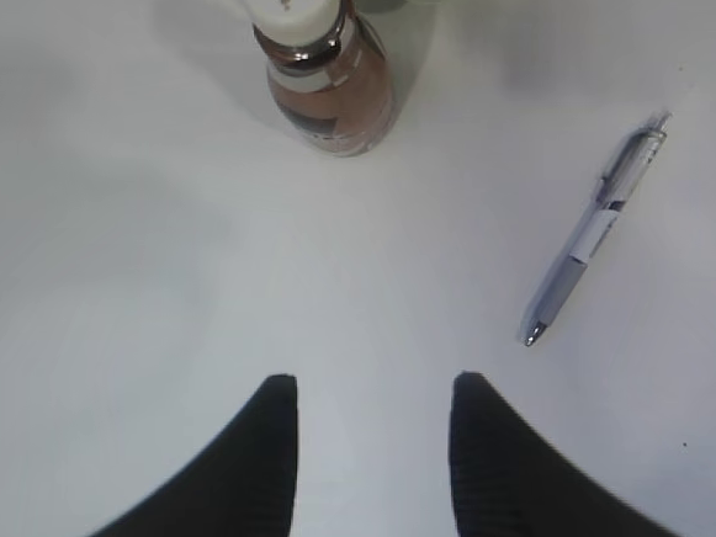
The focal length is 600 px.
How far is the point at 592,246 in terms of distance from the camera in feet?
1.10

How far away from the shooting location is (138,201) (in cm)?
37.3

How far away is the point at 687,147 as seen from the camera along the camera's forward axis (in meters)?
0.34

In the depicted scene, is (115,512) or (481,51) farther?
(115,512)

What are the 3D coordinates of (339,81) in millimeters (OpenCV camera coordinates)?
(-8, -77, 249)

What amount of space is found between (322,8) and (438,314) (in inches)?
7.96

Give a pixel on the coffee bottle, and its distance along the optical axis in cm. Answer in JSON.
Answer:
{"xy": [323, 70], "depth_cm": 23.6}

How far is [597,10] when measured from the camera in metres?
0.34

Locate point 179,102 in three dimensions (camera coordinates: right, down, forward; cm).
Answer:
(-10.8, -10.1, 36.9)

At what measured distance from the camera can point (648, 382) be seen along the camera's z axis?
0.34 m

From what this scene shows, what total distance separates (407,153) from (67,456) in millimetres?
280

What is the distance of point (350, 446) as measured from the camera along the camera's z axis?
0.36m

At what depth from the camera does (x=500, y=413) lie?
3.97 inches

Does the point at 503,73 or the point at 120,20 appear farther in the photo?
the point at 120,20

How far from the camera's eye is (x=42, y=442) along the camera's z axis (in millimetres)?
384

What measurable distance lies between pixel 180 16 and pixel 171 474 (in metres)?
0.28

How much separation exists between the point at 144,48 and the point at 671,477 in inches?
15.55
